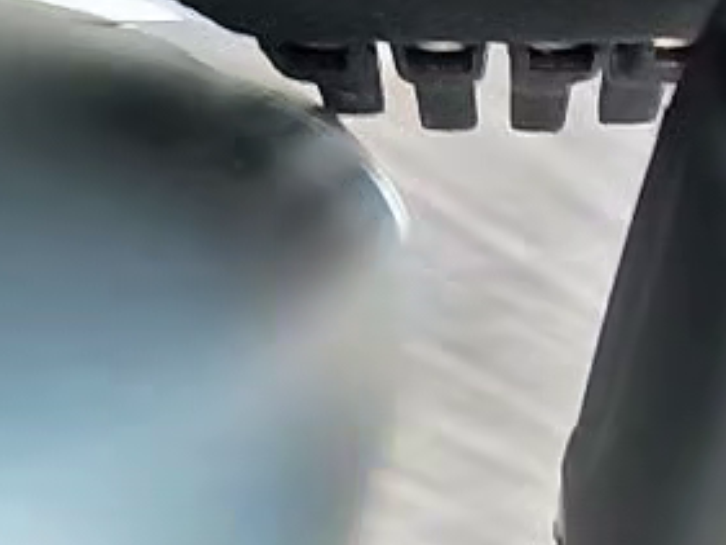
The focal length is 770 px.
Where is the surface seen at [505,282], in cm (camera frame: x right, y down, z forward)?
(12.6, 0.9, 66.3)

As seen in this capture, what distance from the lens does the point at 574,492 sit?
7.8cm

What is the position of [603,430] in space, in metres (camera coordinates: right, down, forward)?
(0.023, 0.015, 0.071)

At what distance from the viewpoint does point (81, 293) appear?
111 millimetres

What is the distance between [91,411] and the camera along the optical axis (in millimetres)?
108

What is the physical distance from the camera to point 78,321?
0.358 ft

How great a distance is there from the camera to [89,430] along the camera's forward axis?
0.352 feet

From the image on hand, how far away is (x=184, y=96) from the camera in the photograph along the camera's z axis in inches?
5.10

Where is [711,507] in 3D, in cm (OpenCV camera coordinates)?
(2.6, 1.8, 5.5)

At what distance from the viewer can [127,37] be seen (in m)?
0.136

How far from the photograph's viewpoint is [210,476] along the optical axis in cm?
12.4

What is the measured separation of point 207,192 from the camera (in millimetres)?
129
